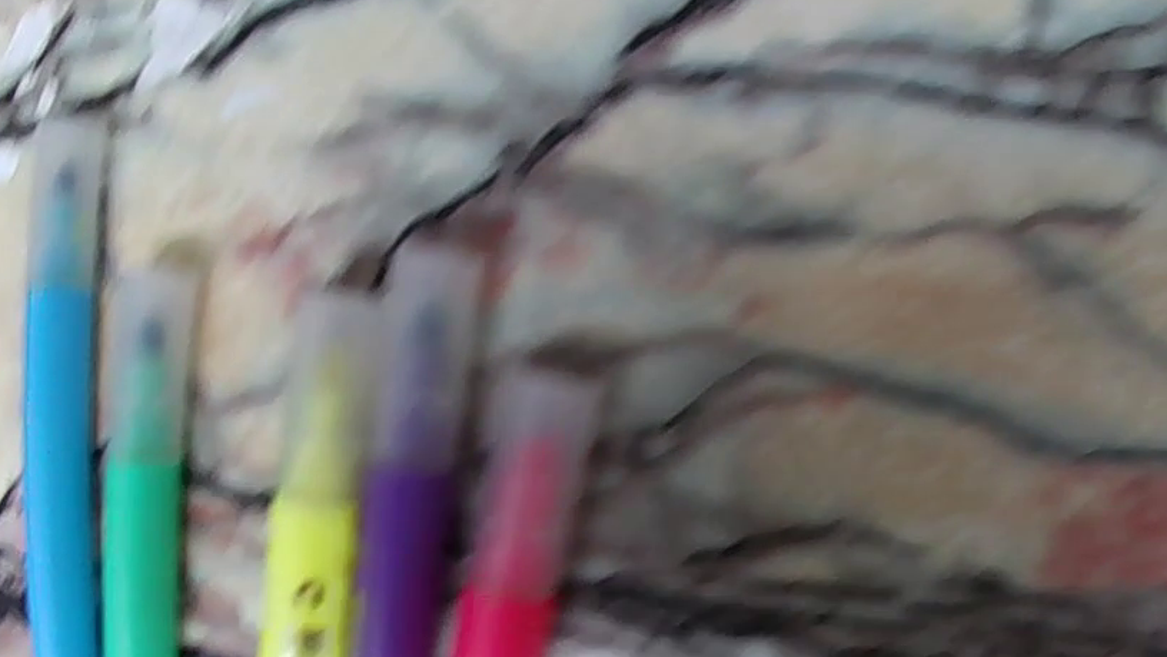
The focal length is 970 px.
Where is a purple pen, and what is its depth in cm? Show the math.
Pixel: (432, 302)
Edge pixels: (361, 599), (439, 607)
Size in the image = sqrt((439 - 361)^2 + (607 - 599)^2) = 78 px
True size ≈ 1.4 cm
Depth = focal length * true size / size in the image = 970 * 1.4 / 78 = 17.4 cm
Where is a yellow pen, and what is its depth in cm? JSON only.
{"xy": [336, 327], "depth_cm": 16.8}
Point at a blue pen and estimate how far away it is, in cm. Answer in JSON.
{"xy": [69, 149], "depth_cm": 17.2}
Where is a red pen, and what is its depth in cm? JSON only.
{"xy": [547, 418], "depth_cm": 16.2}
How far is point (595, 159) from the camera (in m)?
0.16
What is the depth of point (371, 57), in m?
0.16
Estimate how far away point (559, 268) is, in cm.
16.0
